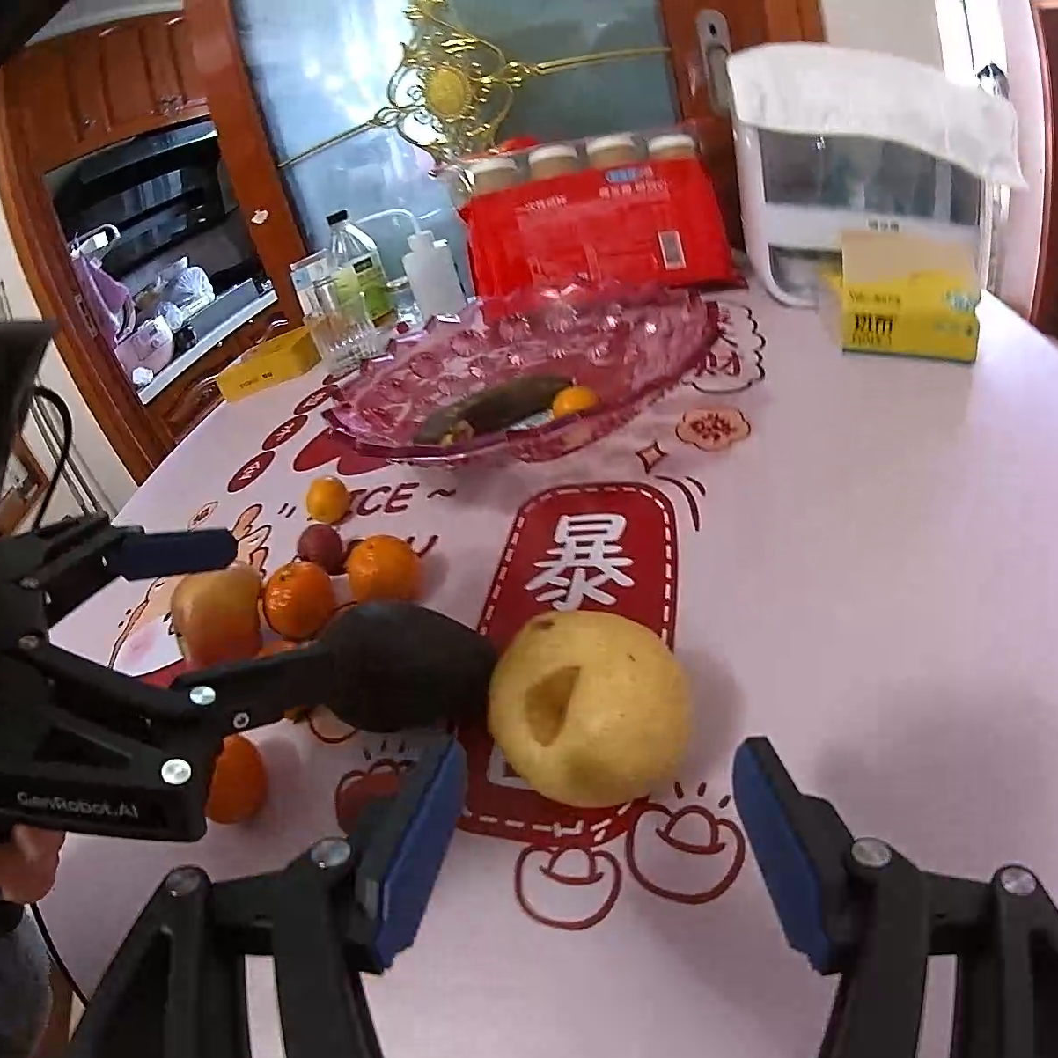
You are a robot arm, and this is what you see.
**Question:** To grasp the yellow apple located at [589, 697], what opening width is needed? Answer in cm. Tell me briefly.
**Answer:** Around 6.8 centimetres across.

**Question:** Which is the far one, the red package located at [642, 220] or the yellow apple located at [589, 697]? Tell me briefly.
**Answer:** It would be the red package.

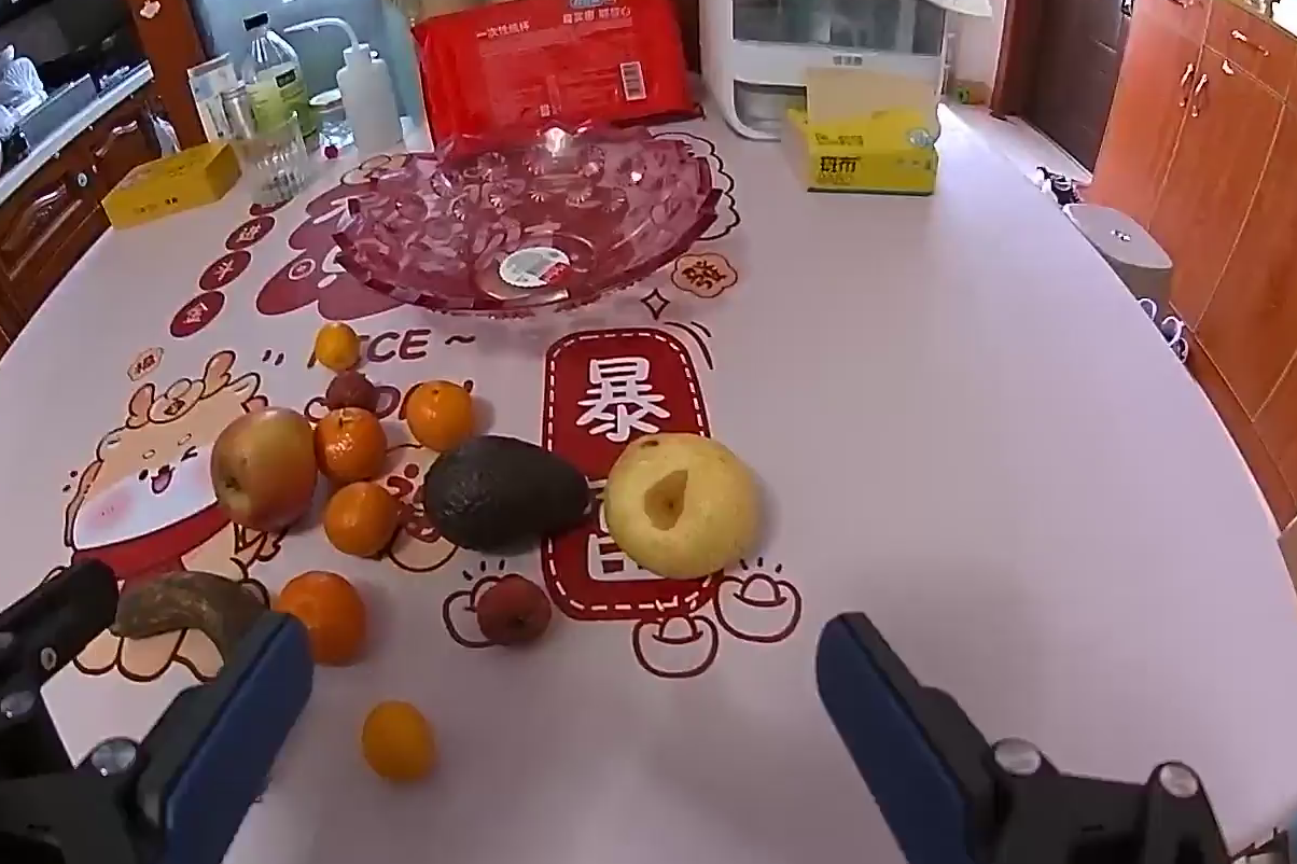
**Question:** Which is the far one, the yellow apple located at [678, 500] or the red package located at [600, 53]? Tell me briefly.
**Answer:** It would be the red package.

